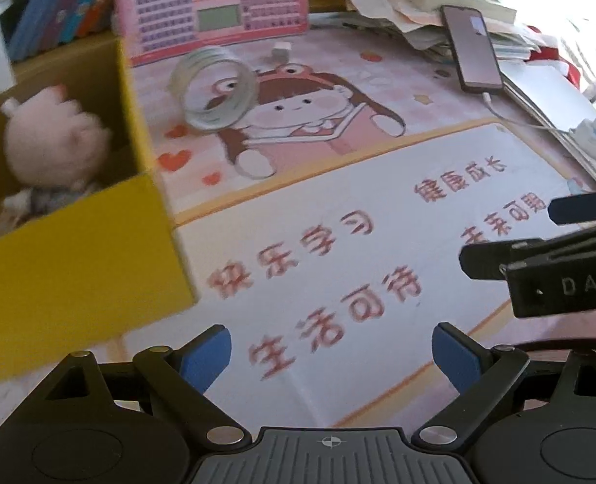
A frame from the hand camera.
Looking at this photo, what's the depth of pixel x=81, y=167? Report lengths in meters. 0.239 meters
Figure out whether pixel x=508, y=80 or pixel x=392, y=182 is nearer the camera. pixel x=392, y=182
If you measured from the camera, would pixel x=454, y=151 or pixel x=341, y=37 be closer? pixel x=454, y=151
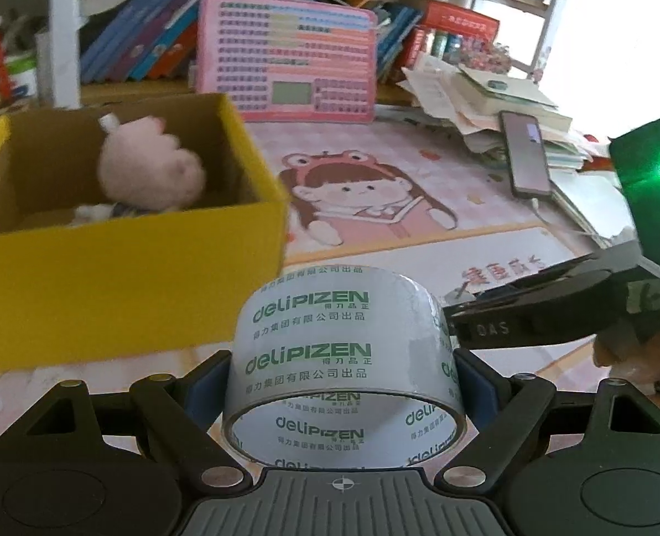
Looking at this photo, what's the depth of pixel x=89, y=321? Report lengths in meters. 0.233 meters
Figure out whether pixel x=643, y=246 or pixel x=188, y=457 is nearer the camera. pixel x=188, y=457
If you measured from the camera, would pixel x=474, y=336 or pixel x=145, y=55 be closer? pixel x=474, y=336
